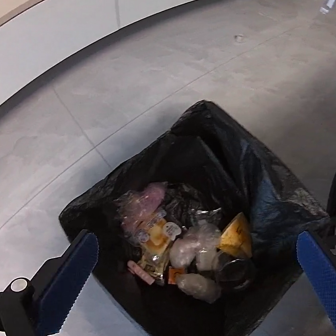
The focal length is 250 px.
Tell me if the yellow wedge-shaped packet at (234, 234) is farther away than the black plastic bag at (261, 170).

Yes.

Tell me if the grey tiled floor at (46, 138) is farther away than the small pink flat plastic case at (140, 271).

Yes.

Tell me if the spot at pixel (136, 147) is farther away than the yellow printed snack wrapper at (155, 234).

Yes.

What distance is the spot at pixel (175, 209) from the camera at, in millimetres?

~528 mm.

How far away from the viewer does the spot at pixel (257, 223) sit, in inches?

~16.3 in.

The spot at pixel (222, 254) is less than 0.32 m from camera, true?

No.

